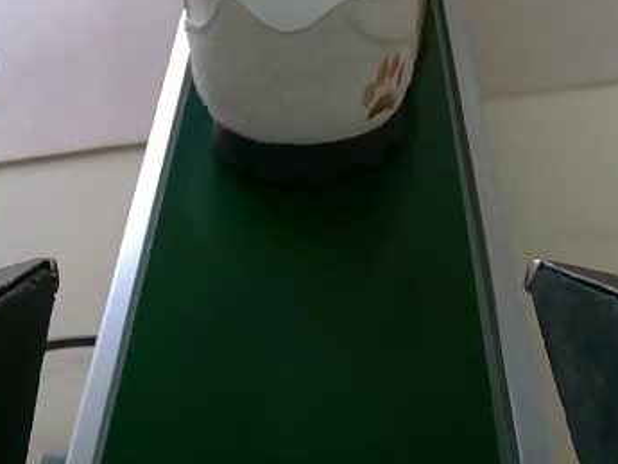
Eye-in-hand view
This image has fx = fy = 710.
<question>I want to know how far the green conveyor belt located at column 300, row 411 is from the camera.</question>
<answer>13.4cm</answer>
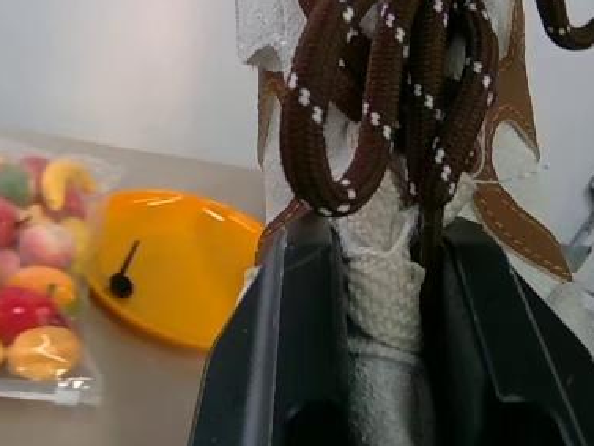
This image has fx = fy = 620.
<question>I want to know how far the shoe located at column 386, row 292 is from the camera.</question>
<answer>7.5cm</answer>
